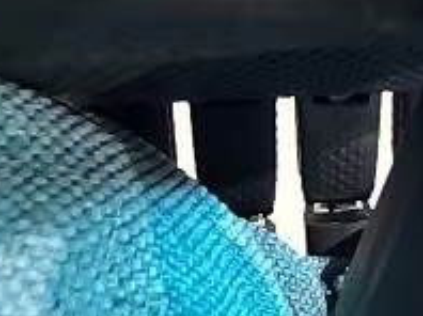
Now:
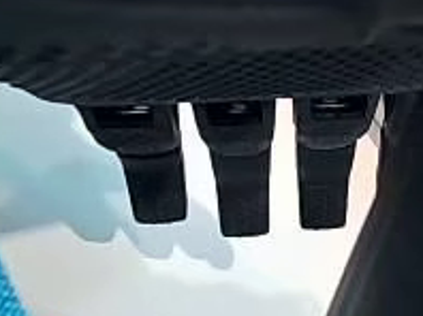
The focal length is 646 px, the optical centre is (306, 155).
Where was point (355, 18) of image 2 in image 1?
on the gripper
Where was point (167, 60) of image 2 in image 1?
on the gripper
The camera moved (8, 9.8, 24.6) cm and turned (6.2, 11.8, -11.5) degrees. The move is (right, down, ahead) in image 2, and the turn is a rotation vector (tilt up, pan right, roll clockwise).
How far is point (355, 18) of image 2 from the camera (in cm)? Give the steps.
Match in image 1: it moves with the camera, so can't triangulate
Depth ≈ 6.5 cm
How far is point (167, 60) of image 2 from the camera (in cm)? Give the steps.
Match in image 1: it moves with the camera, so can't triangulate
Depth ≈ 7.5 cm
